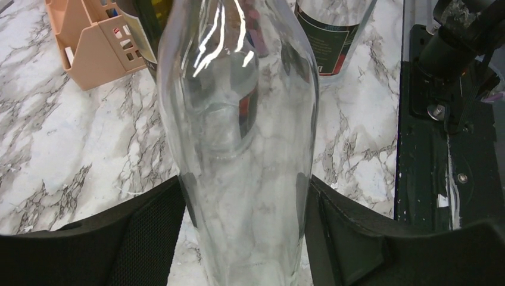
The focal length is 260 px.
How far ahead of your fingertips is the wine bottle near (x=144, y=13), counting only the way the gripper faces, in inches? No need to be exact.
7
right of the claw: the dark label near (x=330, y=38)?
Yes
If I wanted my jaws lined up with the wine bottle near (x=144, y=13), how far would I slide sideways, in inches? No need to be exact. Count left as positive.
4
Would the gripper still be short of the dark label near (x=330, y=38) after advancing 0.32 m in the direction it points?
No
